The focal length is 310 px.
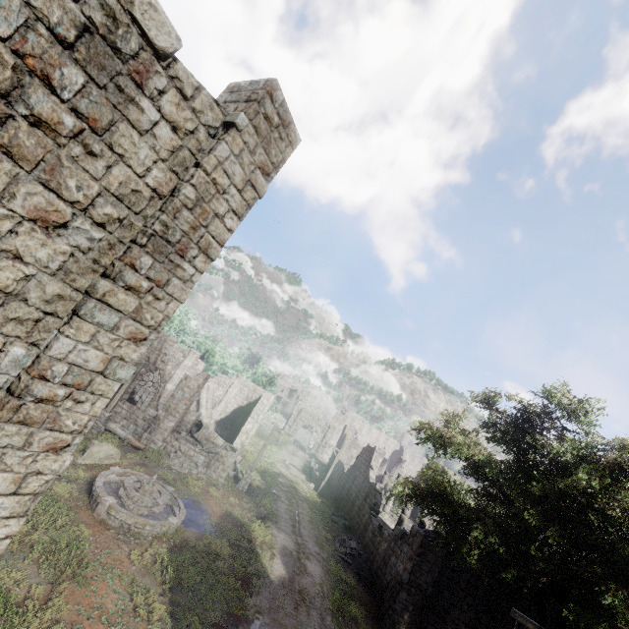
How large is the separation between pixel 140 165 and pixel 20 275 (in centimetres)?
223

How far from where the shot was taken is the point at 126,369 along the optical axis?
5387mm

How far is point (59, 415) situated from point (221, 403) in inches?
1451

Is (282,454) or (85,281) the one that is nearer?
(85,281)

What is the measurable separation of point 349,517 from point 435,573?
13.1 meters

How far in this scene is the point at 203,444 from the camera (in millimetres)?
25922

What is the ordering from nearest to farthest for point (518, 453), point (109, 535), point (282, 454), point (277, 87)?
1. point (277, 87)
2. point (109, 535)
3. point (518, 453)
4. point (282, 454)

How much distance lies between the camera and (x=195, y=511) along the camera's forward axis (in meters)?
15.8

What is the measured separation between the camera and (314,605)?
1374cm

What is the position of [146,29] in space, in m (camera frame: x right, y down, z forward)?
(-2.27, -3.86, 4.26)

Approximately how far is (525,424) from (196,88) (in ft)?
57.0

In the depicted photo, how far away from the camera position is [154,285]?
532 centimetres

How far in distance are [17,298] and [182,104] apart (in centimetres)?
369

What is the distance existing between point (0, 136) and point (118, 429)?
20.5 metres

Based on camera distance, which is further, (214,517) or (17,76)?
(214,517)

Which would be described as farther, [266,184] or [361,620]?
[361,620]

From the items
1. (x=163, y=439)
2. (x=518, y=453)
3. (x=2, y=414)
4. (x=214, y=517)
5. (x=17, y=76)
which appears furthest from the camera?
(x=163, y=439)

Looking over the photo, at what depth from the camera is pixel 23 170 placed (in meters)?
3.80

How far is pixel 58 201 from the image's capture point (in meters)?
4.16

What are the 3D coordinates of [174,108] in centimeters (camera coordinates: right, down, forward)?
(-218, -320, 489)

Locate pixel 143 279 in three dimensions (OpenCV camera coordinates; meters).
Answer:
(-2.79, -0.57, 5.14)

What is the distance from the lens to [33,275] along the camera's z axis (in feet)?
13.9

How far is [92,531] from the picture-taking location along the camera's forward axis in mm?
11133
